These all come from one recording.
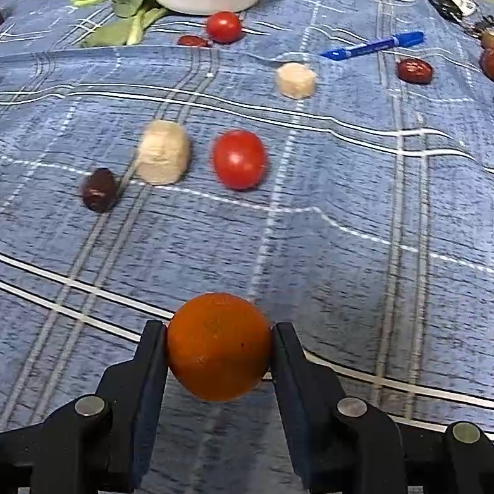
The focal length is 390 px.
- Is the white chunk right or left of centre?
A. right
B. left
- B. left
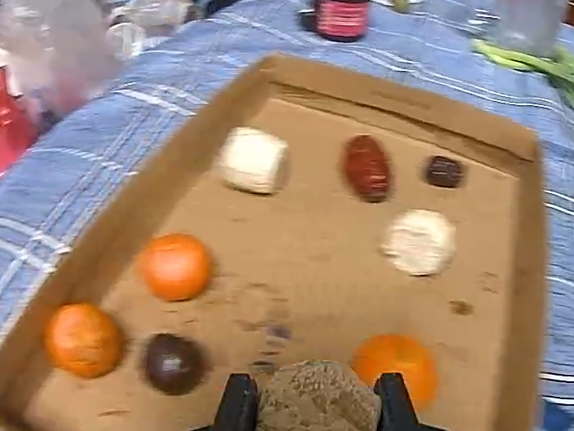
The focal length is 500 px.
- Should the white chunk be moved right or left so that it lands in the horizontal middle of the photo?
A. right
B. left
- B. left
